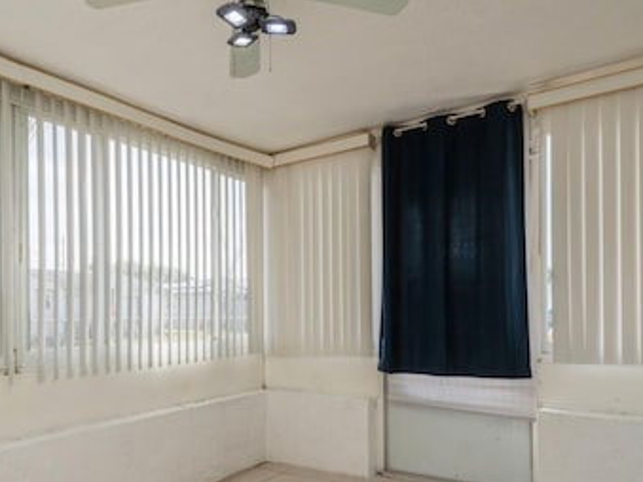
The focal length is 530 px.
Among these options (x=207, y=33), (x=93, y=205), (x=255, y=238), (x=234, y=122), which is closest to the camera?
(x=207, y=33)

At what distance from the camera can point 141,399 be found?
10.9 ft

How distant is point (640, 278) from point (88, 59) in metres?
3.32

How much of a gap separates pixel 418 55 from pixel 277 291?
90.5 inches

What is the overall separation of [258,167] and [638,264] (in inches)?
112

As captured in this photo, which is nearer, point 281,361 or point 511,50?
point 511,50

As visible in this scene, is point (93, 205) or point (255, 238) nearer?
point (93, 205)

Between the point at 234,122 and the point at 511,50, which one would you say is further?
the point at 234,122

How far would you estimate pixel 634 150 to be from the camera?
11.0ft

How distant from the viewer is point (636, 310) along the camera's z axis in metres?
3.28

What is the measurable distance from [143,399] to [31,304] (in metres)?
1.02

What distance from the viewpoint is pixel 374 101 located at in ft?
11.9

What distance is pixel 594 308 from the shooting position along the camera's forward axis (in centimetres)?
340

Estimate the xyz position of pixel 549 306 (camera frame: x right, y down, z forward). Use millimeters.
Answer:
(1413, 432, 3539)

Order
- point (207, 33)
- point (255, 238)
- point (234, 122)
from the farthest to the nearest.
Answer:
point (255, 238) > point (234, 122) > point (207, 33)

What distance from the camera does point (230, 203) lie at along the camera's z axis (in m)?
4.34

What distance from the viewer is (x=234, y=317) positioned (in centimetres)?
426

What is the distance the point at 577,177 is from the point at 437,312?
46.8 inches

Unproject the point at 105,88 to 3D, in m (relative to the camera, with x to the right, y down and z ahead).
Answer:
(-1.31, -0.91, 3.10)

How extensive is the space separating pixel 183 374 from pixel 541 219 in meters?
2.64

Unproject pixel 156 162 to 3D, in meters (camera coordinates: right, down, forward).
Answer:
(-1.17, -0.54, 3.62)

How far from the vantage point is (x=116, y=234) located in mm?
3269

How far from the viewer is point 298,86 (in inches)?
130
